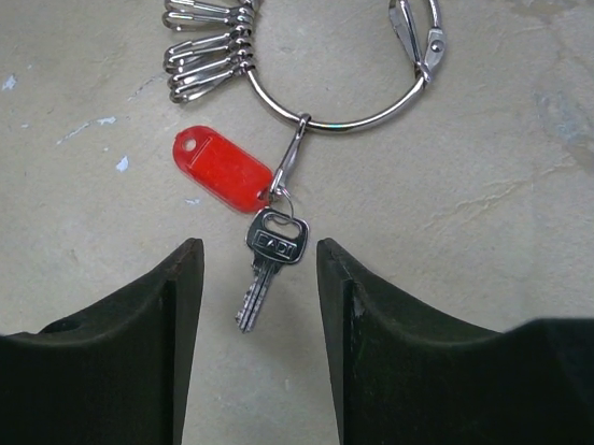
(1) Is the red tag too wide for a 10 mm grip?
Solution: Yes
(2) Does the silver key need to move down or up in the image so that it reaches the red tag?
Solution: Up
